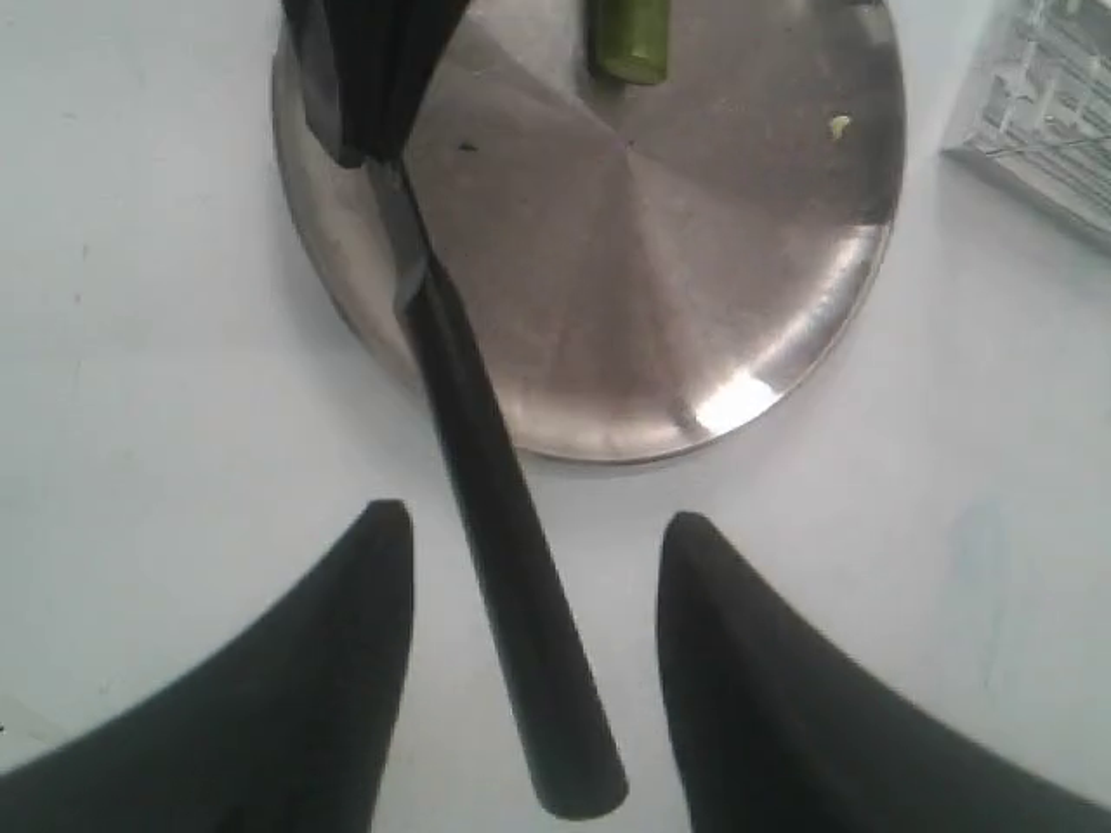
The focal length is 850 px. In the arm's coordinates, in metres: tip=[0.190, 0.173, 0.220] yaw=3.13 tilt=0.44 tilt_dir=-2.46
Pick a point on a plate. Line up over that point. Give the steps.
Plate: pixel (658, 226)
Spot straight below the gripper: (345, 418)
Gap right in the image ≈ 0.118 m
Gap up in the image ≈ 0.075 m
Image right, in the arm's axes = (cos(yaw), sin(yaw)) = (cos(3.13), sin(3.13)) = (-1.000, 0.012)
Image up, in the arm's axes = (-sin(yaw), cos(yaw)) = (-0.012, -1.000)
Move = gap right · image right + gap up · image up = 0.118 · (-1.000, 0.012) + 0.075 · (-0.012, -1.000) = (-0.119, -0.074) m
Goal = tip + move = (0.190, 0.173) + (-0.119, -0.074) = (0.071, 0.099) m
Distance to move = √((-0.119)² + (-0.074)²) = 0.140 m
Lined up before moving (within 0.02 m)? 0.140 ≥ 0.02, so no
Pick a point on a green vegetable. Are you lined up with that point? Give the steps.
Green vegetable: pixel (627, 37)
Spot straight below the gripper: (345, 418)
Gap right in the image ≈ 0.094 m
Gap up in the image ≈ 0.139 m
Image right, in the arm's axes = (cos(yaw), sin(yaw)) = (cos(3.13), sin(3.13)) = (-1.000, 0.012)
Image up, in the arm's axes = (-sin(yaw), cos(yaw)) = (-0.012, -1.000)
Move = gap right · image right + gap up · image up = 0.094 · (-1.000, 0.012) + 0.139 · (-0.012, -1.000) = (-0.096, -0.138) m
Goal = tip + move = (0.190, 0.173) + (-0.096, -0.138) = (0.094, 0.035) m
Distance to move = √((-0.096)² + (-0.138)²) = 0.168 m
Lined up (within 0.02 m)? 0.168 ≥ 0.02, so no
